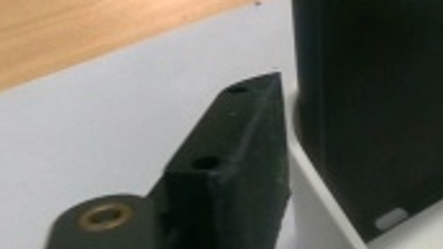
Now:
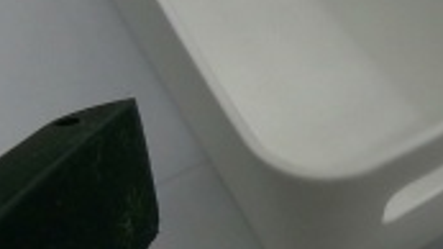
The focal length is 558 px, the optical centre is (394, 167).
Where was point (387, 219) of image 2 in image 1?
out of view
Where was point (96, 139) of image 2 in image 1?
on the gripper
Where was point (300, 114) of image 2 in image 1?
out of view
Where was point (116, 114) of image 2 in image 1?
on the gripper
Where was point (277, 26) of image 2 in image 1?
out of view
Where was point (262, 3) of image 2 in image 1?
out of view
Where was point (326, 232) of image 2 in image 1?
out of view
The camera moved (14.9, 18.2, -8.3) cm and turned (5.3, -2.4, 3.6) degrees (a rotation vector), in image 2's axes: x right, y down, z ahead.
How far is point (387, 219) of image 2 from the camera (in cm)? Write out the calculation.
Match in image 1: out of view, so can't triangulate
Depth by eye: about 16.4 cm
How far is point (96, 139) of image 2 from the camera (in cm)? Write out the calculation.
Match in image 1: it moves with the camera, so can't triangulate
Depth by eye: about 7.6 cm
